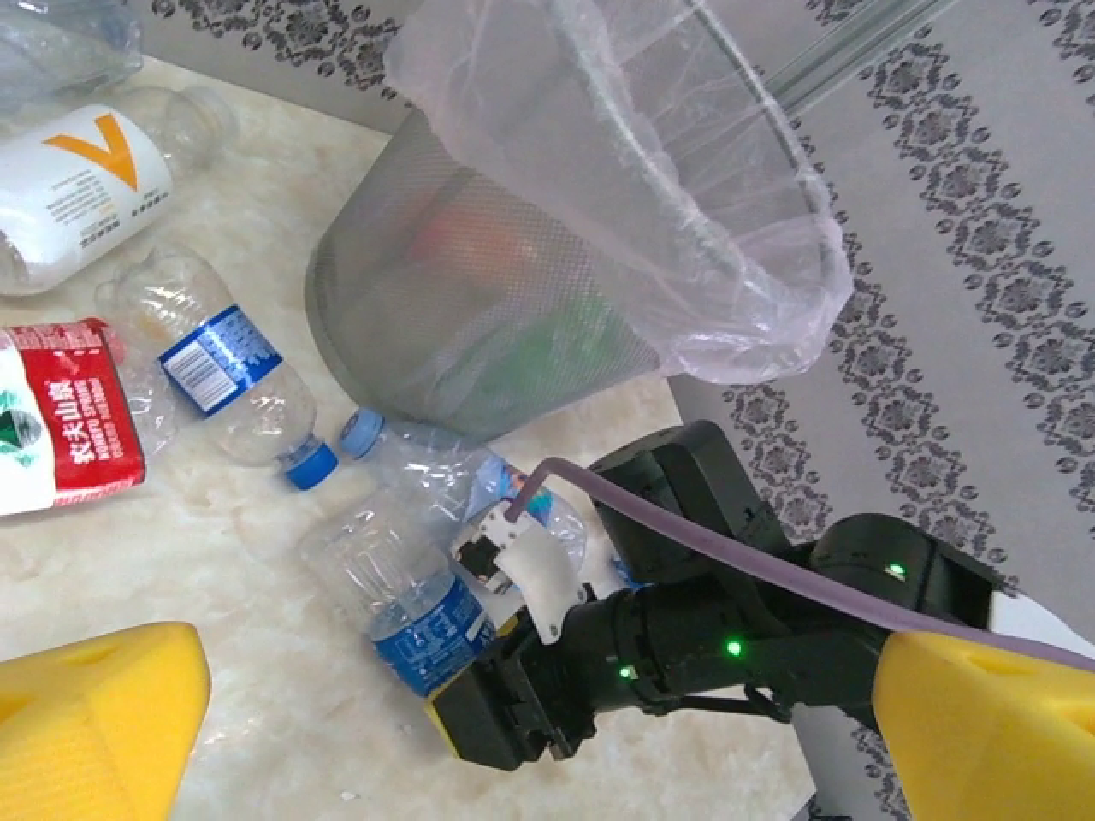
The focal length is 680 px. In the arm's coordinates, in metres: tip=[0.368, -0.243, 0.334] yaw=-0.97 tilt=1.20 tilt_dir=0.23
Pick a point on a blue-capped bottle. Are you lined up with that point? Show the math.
Blue-capped bottle: pixel (168, 307)
Going straight down, the gripper lands at: (31, 794)
Gap right in the picture: about -0.032 m (measured parallel to the ground, though from here the point appears right of the landing spot)
Gap up in the picture: about 0.221 m
Picture right, in the arm's axes = (cos(yaw), sin(yaw)) = (cos(-0.97), sin(-0.97)) = (0.565, -0.825)
Picture up, in the arm's axes = (-sin(yaw), cos(yaw)) = (0.825, 0.565)
Move = gap right * picture right + gap up * picture up = -0.032 * (0.565, -0.825) + 0.221 * (0.825, 0.565) = (0.164, 0.151) m
Goal = tip + move = (0.368, -0.243) + (0.164, 0.151) = (0.532, -0.092) m
Distance to move = sqrt(0.164^2 + 0.151^2) = 0.223 m
Lined up (within 0.02 m)? 0.223 >= 0.02, so no
